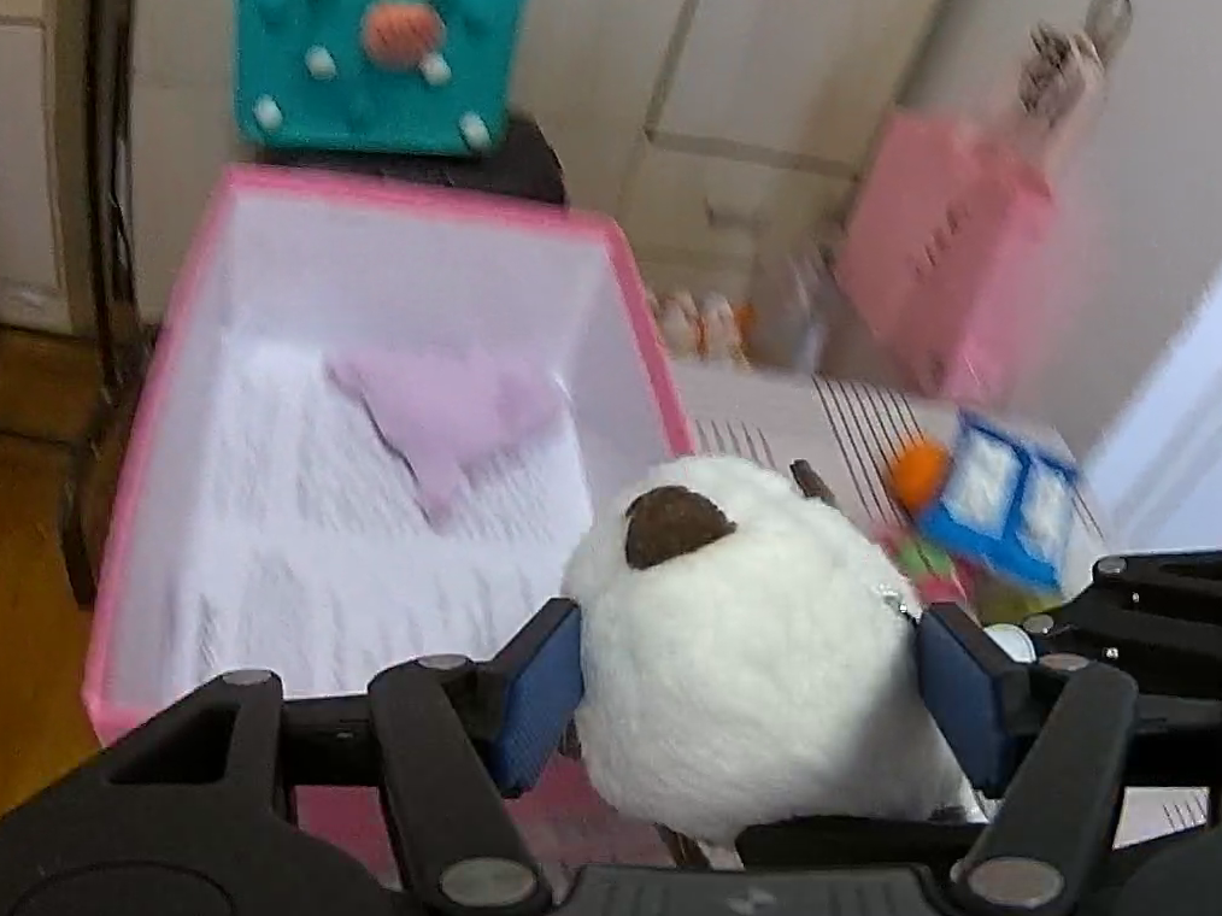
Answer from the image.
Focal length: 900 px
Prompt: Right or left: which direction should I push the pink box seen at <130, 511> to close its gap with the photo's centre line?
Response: right

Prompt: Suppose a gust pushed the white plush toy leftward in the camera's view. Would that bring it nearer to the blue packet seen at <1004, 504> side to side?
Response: no

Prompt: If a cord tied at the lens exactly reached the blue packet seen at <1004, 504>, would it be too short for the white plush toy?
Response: no

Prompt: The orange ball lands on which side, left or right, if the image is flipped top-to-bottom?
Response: right

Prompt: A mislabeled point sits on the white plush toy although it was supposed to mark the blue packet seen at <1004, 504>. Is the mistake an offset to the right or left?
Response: left

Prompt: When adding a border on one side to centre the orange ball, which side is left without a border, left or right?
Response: left

